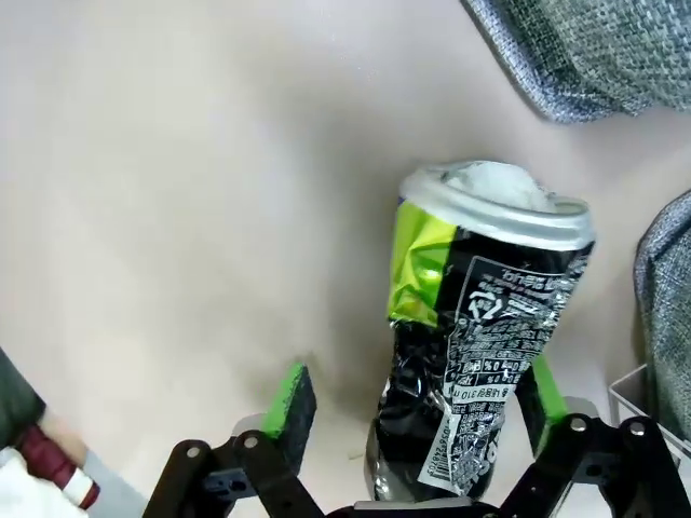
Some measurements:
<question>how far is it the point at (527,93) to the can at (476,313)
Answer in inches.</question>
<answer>approx. 2.9 inches</answer>
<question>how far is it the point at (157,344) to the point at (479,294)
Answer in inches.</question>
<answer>approx. 5.7 inches</answer>
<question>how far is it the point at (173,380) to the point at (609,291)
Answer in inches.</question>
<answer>approx. 8.0 inches</answer>
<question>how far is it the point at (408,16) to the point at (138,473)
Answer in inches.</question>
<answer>approx. 11.8 inches</answer>
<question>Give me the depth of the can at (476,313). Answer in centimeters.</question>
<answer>approx. 8.9 centimeters</answer>
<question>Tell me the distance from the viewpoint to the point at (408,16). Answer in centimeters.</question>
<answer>approx. 10.3 centimeters</answer>
